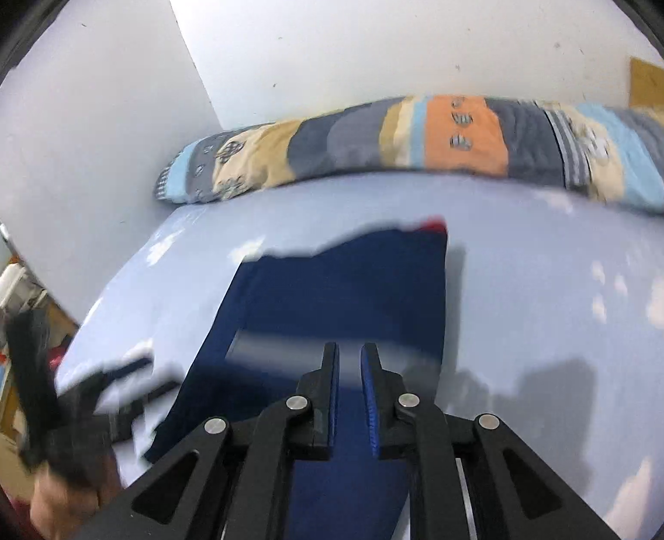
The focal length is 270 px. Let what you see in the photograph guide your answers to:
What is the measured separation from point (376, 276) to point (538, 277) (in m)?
0.215

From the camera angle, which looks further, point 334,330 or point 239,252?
point 239,252

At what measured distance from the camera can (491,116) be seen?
1.323ft

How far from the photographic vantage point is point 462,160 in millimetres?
431

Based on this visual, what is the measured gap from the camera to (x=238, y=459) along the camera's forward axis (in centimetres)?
6.0

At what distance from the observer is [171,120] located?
81.2cm

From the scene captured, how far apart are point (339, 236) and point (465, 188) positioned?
0.258m

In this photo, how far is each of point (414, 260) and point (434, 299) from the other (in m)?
0.048

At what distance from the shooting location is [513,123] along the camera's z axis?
0.373 meters

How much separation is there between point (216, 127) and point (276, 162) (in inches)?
28.73

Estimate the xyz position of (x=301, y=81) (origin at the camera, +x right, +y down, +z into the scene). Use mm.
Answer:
(-126, -758, 866)

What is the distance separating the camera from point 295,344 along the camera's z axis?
233mm

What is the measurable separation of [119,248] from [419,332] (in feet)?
3.071

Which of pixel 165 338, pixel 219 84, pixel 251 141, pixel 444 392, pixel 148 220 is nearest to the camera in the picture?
pixel 444 392

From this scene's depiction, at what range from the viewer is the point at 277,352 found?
231 millimetres

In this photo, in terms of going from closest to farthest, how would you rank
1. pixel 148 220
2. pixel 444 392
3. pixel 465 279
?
pixel 444 392, pixel 465 279, pixel 148 220

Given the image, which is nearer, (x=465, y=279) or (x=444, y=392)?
(x=444, y=392)

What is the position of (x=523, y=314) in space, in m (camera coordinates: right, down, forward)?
(0.208, 0.047, 0.233)

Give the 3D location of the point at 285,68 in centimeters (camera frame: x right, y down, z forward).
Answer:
(-19.6, -81.5, 83.3)

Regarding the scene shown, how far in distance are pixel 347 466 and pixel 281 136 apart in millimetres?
669

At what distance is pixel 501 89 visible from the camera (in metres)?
0.632

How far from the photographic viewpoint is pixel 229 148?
2.204ft

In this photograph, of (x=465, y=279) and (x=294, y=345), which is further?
(x=465, y=279)
